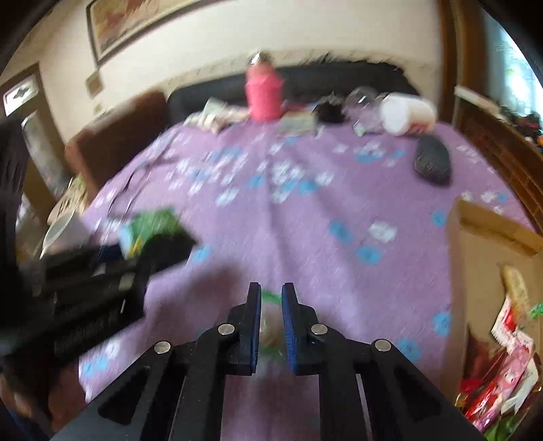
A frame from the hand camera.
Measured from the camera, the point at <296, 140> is 13.6 inches away.
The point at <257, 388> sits 4.5 inches from the camera.
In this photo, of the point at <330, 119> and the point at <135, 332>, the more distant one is the point at <330, 119>.
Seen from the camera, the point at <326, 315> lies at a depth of 5.6 inches.
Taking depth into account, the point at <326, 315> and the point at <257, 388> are 2.9 inches apart.
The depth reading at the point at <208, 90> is 47.2 inches.
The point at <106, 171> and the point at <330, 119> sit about 53.1 inches from each other.
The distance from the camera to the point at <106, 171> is 39.8 inches.
